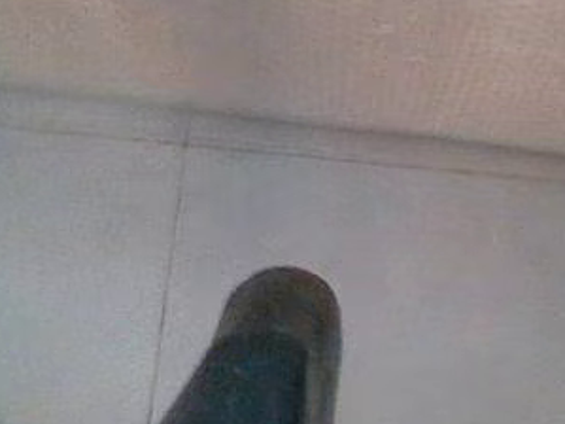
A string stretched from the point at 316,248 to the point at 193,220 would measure 0.106 m.
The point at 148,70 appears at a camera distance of 0.610 m.
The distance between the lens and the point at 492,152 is 0.644 m.
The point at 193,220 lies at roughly 0.656 m from the camera.
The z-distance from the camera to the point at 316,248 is 0.647 m.
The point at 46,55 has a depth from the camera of 0.602 m.
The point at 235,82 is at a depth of 0.605 m.
